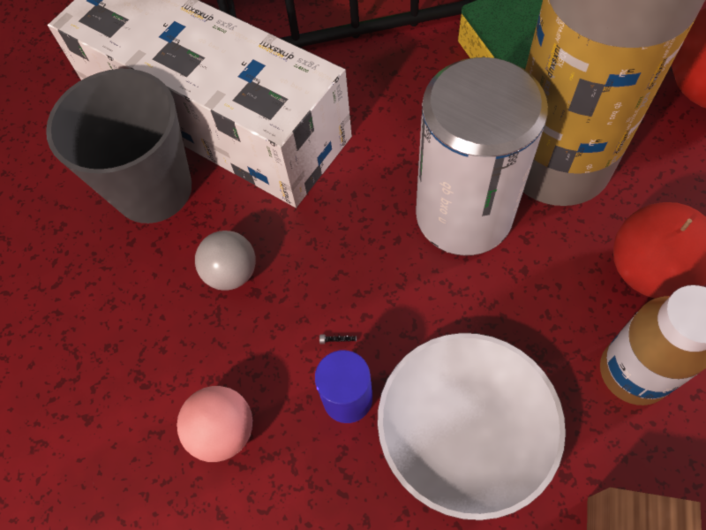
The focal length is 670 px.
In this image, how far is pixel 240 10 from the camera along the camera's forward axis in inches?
22.01

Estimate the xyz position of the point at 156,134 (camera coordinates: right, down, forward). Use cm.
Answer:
(-13.9, -9.2, 47.2)

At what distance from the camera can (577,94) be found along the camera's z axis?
1.193ft

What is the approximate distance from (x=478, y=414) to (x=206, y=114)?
25.4 centimetres

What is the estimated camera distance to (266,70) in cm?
43.3

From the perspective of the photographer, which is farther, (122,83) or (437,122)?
(122,83)

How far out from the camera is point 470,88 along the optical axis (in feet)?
1.168

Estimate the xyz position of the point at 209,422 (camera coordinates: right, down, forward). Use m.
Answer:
(-0.079, 0.086, 0.366)

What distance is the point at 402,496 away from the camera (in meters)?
0.384

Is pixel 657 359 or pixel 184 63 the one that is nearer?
pixel 657 359

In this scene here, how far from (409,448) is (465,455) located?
0.033m

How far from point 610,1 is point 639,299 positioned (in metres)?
0.199

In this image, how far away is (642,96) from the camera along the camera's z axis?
36.5cm

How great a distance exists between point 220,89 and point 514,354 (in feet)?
0.813

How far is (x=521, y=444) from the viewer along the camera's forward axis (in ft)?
1.275

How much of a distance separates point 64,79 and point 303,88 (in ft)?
0.760

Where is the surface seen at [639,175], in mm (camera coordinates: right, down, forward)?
(201, -63, 468)

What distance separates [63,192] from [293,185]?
0.176 meters

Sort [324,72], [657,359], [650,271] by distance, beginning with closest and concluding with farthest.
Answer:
[657,359] → [650,271] → [324,72]

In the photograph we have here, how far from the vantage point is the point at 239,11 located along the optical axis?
0.558m

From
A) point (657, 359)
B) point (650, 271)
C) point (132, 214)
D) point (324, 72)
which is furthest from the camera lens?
point (132, 214)

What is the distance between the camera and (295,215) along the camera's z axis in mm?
470
